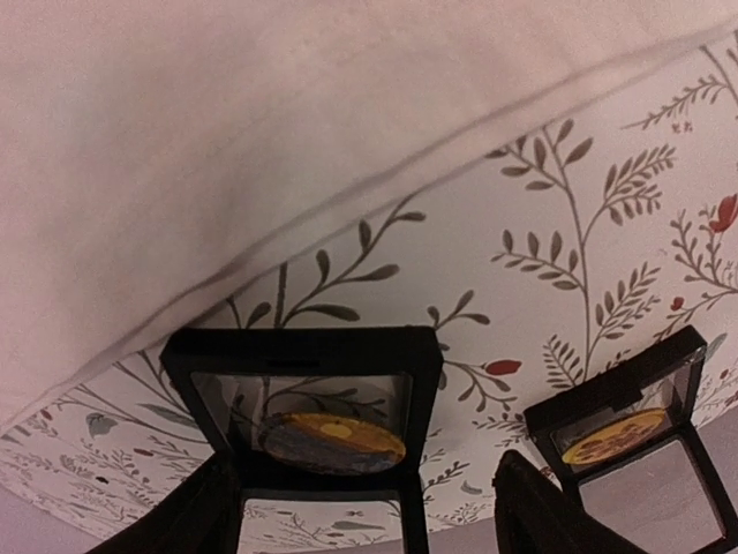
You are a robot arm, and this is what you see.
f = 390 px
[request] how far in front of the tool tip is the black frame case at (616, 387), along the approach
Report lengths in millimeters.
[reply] 21 millimeters ahead.
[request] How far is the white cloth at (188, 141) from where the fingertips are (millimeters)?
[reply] It measures 88 millimeters.
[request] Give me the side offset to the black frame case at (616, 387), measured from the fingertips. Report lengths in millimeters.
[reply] Close to 83 millimeters to the right.
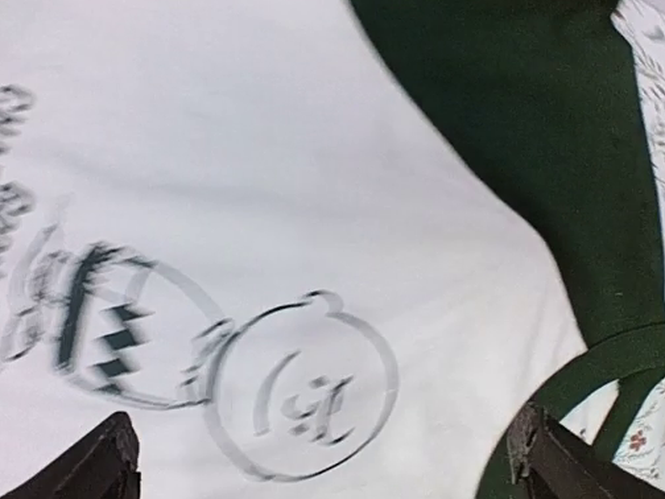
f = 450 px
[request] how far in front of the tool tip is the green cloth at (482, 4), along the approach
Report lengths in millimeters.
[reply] 221 millimeters ahead.
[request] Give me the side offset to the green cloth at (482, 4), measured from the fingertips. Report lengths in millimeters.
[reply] Close to 104 millimeters to the right.
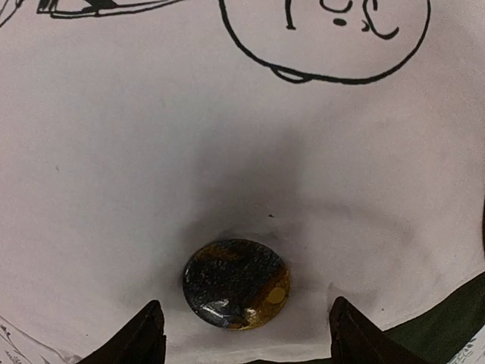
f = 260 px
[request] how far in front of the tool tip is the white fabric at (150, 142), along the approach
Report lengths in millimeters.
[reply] 29 millimeters ahead.
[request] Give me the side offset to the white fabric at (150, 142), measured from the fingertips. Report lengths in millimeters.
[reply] Close to 37 millimeters to the left.
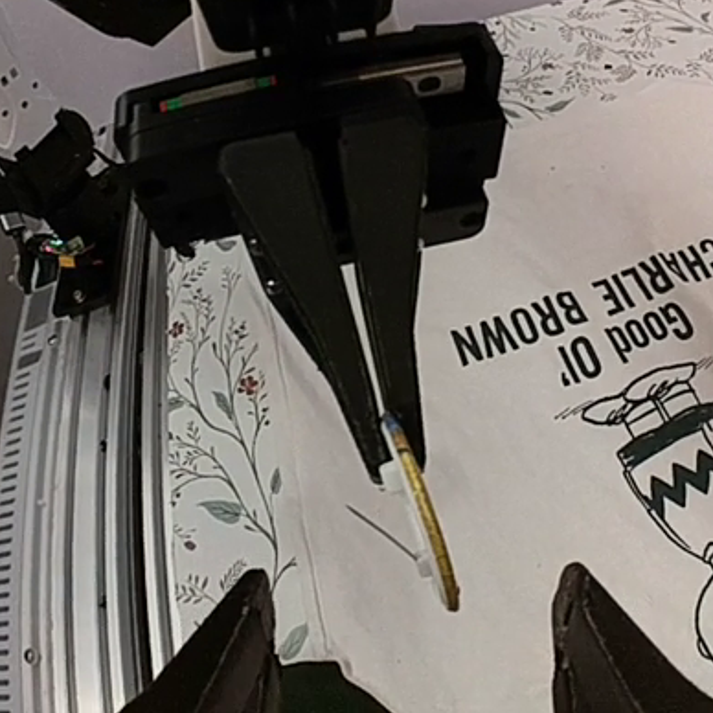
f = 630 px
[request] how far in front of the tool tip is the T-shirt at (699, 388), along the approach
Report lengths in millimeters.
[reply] 231 millimeters ahead.
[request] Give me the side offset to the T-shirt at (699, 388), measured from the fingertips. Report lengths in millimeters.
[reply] Close to 182 millimeters to the right.
